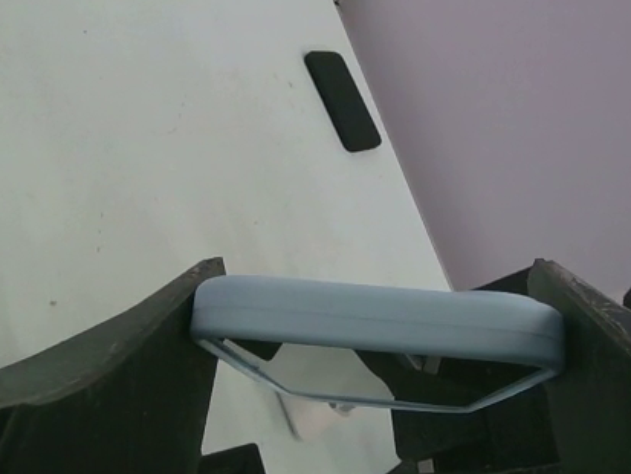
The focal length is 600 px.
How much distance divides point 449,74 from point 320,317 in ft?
2.75

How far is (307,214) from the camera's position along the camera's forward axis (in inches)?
27.28

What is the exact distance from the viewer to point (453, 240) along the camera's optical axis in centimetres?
91.4

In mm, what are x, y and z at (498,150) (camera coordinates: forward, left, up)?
(844, -269, 126)

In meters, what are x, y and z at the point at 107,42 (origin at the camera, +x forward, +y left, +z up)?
(0.591, 0.200, 0.189)

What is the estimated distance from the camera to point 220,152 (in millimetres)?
637

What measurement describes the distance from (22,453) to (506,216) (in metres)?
0.84

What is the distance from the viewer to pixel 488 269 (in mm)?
883

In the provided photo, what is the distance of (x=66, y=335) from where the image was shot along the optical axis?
468 mm

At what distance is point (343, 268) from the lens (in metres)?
0.70

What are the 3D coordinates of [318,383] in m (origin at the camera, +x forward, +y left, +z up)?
(0.141, -0.001, -0.033)

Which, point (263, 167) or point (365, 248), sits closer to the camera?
point (263, 167)

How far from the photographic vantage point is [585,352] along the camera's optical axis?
0.10 metres

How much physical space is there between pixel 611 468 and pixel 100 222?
0.48 m

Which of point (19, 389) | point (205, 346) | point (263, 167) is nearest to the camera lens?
point (19, 389)

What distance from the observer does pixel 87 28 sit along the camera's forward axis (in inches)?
22.84

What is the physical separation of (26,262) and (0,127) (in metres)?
0.11

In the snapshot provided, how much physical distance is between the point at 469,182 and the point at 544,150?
0.13 metres

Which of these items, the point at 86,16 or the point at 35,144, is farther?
the point at 86,16

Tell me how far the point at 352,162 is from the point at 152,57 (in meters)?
0.29

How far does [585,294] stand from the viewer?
4.37 inches

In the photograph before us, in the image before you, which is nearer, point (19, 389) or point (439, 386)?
point (19, 389)

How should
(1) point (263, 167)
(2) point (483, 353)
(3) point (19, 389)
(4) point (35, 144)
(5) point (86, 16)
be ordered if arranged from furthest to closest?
1. (1) point (263, 167)
2. (5) point (86, 16)
3. (4) point (35, 144)
4. (2) point (483, 353)
5. (3) point (19, 389)
